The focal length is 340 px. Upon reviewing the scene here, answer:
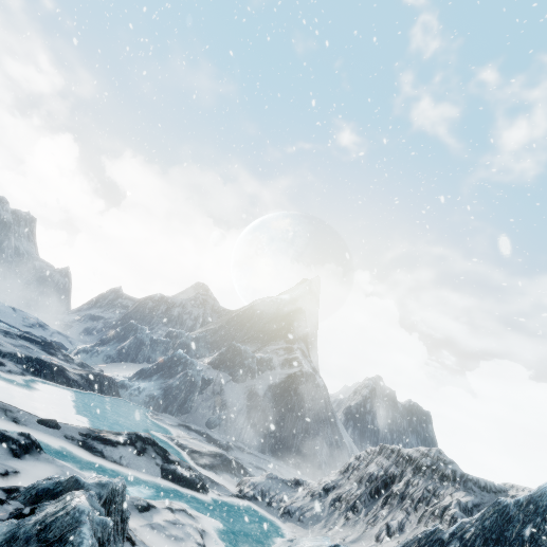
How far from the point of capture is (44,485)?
19.2ft

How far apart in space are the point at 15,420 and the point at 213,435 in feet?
61.1

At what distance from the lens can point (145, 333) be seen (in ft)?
157

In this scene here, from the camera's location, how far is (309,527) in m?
14.0

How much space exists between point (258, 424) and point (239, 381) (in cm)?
637

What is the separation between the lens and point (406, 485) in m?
14.9

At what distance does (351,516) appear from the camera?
14.4 meters

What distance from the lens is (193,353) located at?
5243 cm

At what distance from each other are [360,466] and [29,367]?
1974 centimetres

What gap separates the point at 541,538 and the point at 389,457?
7462mm

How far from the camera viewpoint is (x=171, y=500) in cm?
1086

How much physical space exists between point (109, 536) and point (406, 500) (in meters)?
13.3

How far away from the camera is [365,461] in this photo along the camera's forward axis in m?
17.0

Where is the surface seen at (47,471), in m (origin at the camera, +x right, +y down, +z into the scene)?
(-5.78, 5.07, 8.49)

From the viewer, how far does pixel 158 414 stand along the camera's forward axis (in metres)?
28.6

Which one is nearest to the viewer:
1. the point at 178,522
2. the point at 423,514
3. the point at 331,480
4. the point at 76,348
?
the point at 178,522

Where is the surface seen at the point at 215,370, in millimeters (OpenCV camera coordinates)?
(-7216, 12063, 41347)

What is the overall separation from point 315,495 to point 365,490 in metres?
2.25

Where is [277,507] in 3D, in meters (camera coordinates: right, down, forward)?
(0.14, 10.26, 14.96)

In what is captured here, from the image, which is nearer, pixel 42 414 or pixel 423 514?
pixel 423 514

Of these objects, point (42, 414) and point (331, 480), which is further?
point (331, 480)

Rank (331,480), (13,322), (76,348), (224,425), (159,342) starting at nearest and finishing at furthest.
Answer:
(331,480), (224,425), (76,348), (159,342), (13,322)

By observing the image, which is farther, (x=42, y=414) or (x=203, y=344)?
(x=203, y=344)
